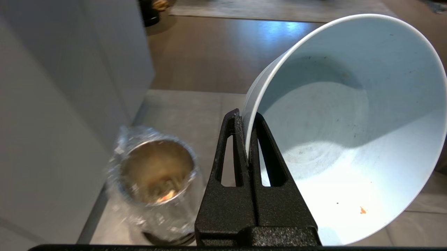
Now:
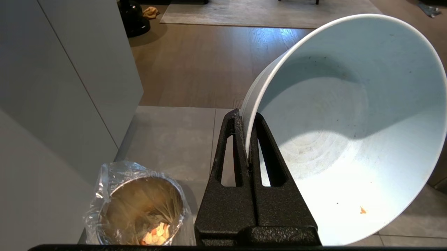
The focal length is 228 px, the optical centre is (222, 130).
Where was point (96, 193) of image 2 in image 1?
[115, 150]
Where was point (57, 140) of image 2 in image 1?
[80, 103]
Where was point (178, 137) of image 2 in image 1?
[187, 118]
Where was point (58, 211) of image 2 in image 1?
[79, 169]
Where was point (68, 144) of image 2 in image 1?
[90, 109]
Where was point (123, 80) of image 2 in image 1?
[137, 60]
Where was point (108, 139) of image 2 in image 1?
[123, 113]
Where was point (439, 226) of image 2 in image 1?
[436, 203]
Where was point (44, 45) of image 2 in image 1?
[73, 15]
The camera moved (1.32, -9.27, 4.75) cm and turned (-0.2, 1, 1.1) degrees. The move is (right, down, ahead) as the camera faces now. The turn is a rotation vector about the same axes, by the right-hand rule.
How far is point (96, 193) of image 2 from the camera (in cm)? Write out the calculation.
Same point in image 1: (115, 150)
Lens distortion: small
Without the rotation = (115, 150) rotated by (0.2, -1, -1.1) degrees = (111, 151)
Shift in y = 151 - 193 = -42 px
Pixels from centre = 151 - 130 = 21 px
Depth = (focal length × move down - pixels from centre × move ahead) / shift = (228 × (-9.27) - 21 × 4.75) / (-42) = (-2113.56 - 99.75) / (-42) = -2213.31 / (-42) = 52.7 cm
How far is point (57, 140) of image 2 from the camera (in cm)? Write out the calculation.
Same point in image 1: (80, 103)
Lens distortion: small
Without the rotation = (80, 103) rotated by (0.2, -1, -1.1) degrees = (74, 105)
Shift in y = 105 - 140 = -35 px
Pixels from centre = 105 - 130 = -25 px
Depth = (focal length × move down - pixels from centre × move ahead) / shift = (228 × (-9.27) - (-25) × 4.75) / (-35) = (-2113.56 - (-118.75)) / (-35) = -1994.81 / (-35) = 57.0 cm
